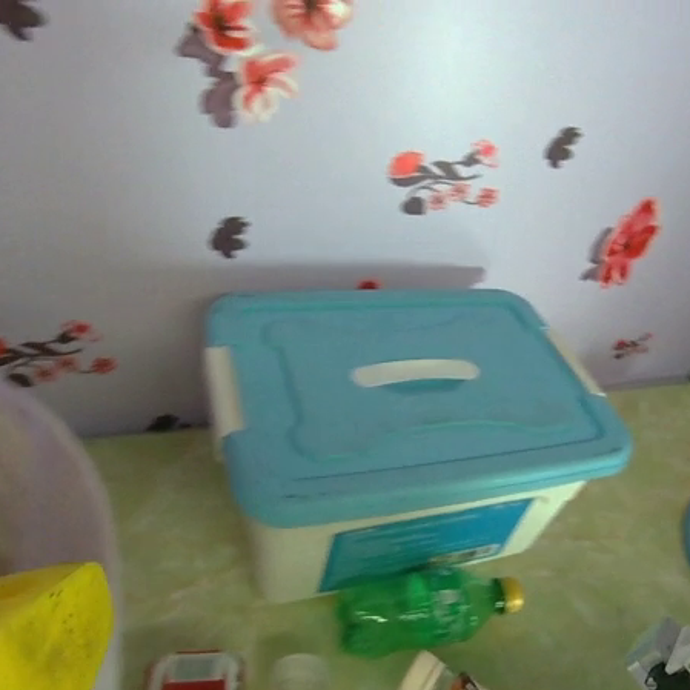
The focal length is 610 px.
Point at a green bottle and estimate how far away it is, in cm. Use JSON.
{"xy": [427, 607], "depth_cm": 48.6}
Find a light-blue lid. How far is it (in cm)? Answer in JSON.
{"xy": [329, 449], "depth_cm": 43.0}
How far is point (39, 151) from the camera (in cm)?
44.2
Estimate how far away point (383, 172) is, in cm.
54.9
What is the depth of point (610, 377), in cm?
88.8
